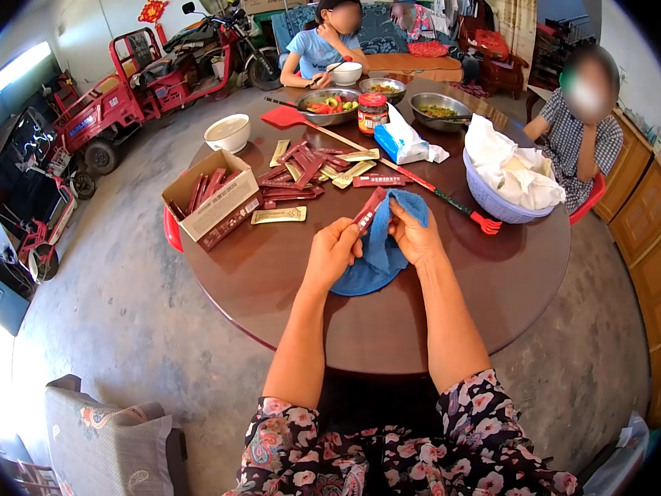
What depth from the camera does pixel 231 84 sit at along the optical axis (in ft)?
7.083

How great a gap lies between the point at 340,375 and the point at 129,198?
2.194 meters

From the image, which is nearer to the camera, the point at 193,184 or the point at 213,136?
the point at 193,184

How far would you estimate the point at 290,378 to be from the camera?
0.985 feet

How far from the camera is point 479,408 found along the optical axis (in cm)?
22.2

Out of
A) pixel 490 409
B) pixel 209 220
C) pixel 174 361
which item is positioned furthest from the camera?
pixel 174 361

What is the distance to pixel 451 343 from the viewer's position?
301 mm

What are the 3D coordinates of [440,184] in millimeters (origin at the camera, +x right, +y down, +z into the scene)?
(262, -152, 549)

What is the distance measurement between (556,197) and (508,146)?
0.152 meters

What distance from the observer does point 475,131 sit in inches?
17.11

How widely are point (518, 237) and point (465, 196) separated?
0.559 feet

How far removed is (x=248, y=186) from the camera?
46.4 centimetres

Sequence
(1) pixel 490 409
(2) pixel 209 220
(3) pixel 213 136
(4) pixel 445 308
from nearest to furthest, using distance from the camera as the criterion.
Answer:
(1) pixel 490 409 → (4) pixel 445 308 → (2) pixel 209 220 → (3) pixel 213 136

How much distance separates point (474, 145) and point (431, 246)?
28.0 centimetres

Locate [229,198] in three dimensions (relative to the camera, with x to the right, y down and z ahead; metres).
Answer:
(-0.190, -0.095, 0.444)

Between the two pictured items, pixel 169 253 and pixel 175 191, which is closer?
pixel 175 191

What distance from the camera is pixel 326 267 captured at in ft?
1.133

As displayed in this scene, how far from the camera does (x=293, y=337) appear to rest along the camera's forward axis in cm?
32.2

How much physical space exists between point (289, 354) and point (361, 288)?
0.523 feet

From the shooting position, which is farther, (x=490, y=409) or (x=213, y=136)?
(x=213, y=136)

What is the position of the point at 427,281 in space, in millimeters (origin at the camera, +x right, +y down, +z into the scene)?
(141, 49, 345)

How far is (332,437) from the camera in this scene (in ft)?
0.956

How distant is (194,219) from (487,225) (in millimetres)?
557
